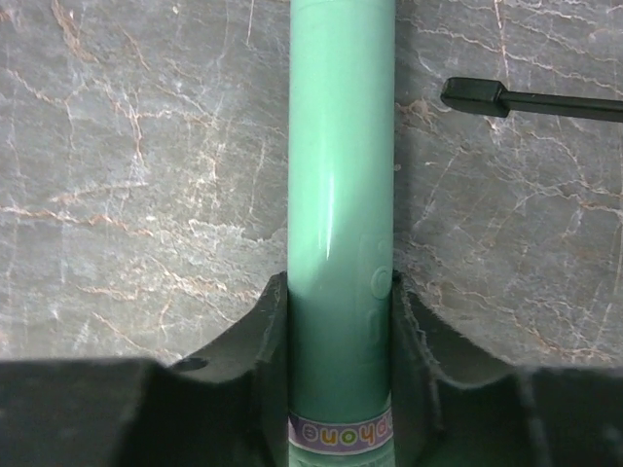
Question: Is the spot at pixel (619, 239) more than 3 inches from where the picture was taken?
Answer: yes

Question: What's the camera depth reading for the spot at pixel (60, 200) in inches? A rough figure will do.
Answer: approximately 6 inches

Question: Which one is closer to the lens, the spot at pixel (85, 87) or the spot at pixel (362, 133), in this image?
Answer: the spot at pixel (362, 133)

Question: If I'm looking through this camera, how far away is the spot at pixel (608, 227) in inches? A rough figure will do.
Answer: approximately 6 inches

Question: How much more distant than the spot at pixel (300, 205) is the spot at pixel (582, 156) in inches? A rough figure will do.
Answer: approximately 1 inch

